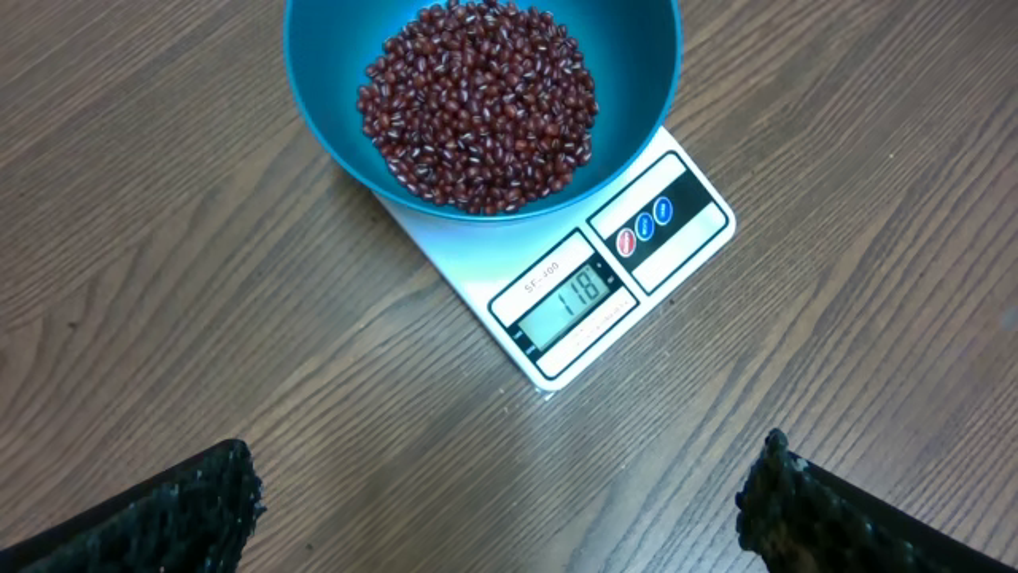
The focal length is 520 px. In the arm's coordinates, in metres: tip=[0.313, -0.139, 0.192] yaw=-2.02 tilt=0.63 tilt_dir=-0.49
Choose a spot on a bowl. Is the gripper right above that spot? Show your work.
Bowl: at (326, 88)
Going straight down, the gripper lands at: (497, 410)
Error right in the picture ≈ -0.082 m
Error up in the picture ≈ 0.148 m
Picture right, in the arm's axes = (cos(yaw), sin(yaw)) = (cos(-2.02), sin(-2.02)) = (-0.434, -0.901)
Picture up, in the arm's axes = (-sin(yaw), cos(yaw)) = (0.901, -0.434)
Move = error right × picture right + error up × picture up = -0.082 × (-0.434, -0.901) + 0.148 × (0.901, -0.434) = (0.169, 0.010) m
New position = tip + move = (0.313, -0.139) + (0.169, 0.010) = (0.482, -0.129) m
Distance to move = √(0.169² + 0.010²) = 0.169 m
Lined up (within 0.02 m)? 0.169 ≥ 0.02, so no
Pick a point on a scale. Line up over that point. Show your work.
Scale: at (597, 295)
Going straight down, the gripper lands at: (497, 410)
Error right in the picture ≈ 0.054 m
Error up in the picture ≈ 0.064 m
Picture right, in the arm's axes = (cos(yaw), sin(yaw)) = (cos(-2.02), sin(-2.02)) = (-0.434, -0.901)
Picture up, in the arm's axes = (-sin(yaw), cos(yaw)) = (0.901, -0.434)
Move = error right × picture right + error up × picture up = 0.054 × (-0.434, -0.901) + 0.064 × (0.901, -0.434) = (0.034, -0.076) m
New position = tip + move = (0.313, -0.139) + (0.034, -0.076) = (0.347, -0.215) m
Distance to move = √(0.034² + (-0.076)²) = 0.083 m
Lined up before the move (within 0.02 m)? 0.083 ≥ 0.02, so no
